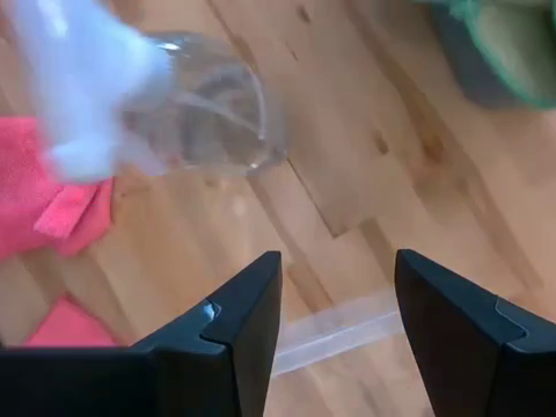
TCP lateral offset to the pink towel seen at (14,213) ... left by 30.5cm
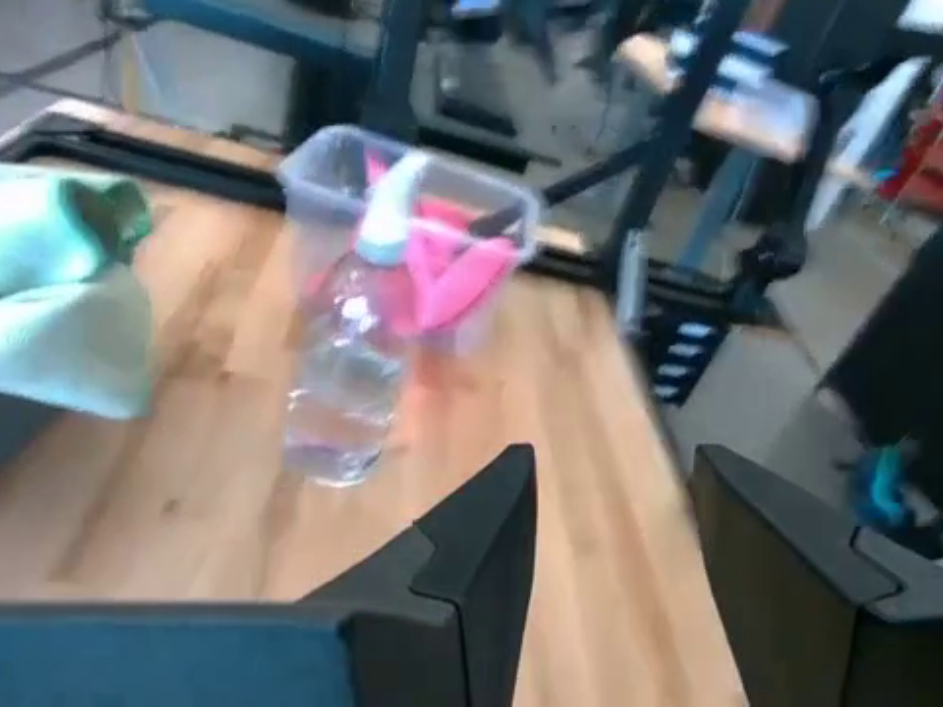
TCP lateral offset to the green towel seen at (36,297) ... left by 31.0cm
